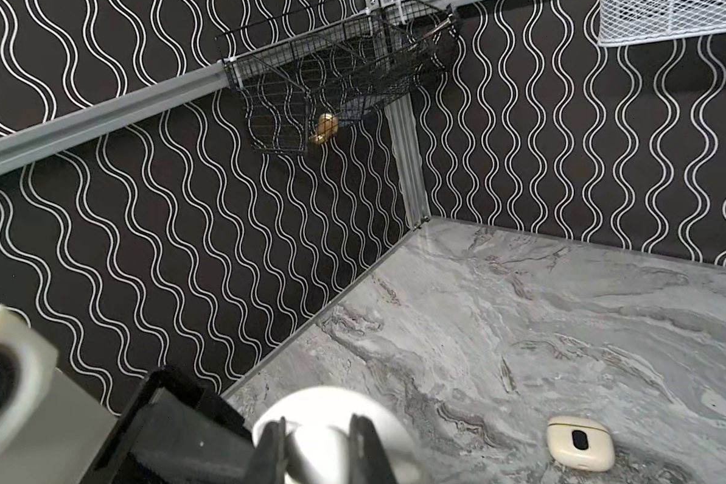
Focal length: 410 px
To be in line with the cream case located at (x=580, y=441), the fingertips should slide 24.8 cm to the right.
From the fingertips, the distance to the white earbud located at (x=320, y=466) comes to 1.8 cm.
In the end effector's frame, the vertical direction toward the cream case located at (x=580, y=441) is down.
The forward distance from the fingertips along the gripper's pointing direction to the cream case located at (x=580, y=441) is 18.3 cm.
